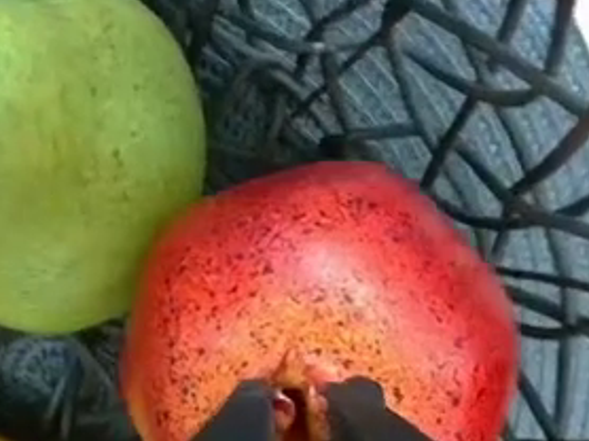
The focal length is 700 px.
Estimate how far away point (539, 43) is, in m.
0.179
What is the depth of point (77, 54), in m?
0.121
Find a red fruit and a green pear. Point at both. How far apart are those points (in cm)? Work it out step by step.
Red fruit: pixel (320, 327), depth ~ 10.7 cm
Green pear: pixel (24, 147), depth ~ 11.5 cm
Offset in the image plane ~ 5.7 cm
Depth offset = 11.5 - 10.7 = 0.8 cm
Total distance = sqrt(offset in the image plane**2 + depth offset**2) = sqrt(5.7**2 + 0.8**2) = 5.8 cm
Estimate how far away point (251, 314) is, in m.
0.110
